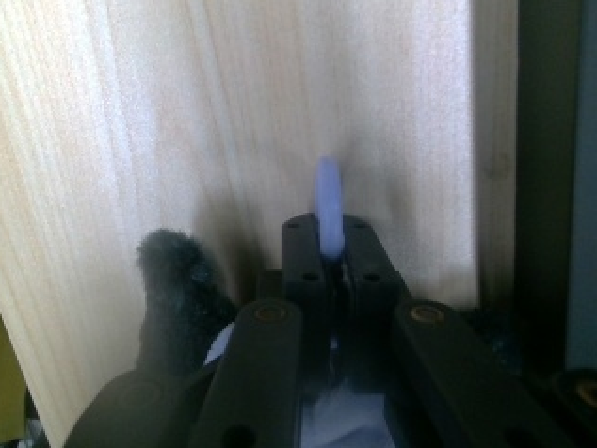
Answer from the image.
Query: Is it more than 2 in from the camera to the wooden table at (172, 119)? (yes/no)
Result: yes
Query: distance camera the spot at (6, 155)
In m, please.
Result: approx. 0.113 m
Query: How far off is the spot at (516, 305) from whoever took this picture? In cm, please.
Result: approx. 9.6 cm
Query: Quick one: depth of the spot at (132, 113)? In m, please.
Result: approx. 0.105 m
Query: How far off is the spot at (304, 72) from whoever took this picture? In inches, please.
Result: approx. 3.8 in
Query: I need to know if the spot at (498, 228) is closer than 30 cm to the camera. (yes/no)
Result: yes
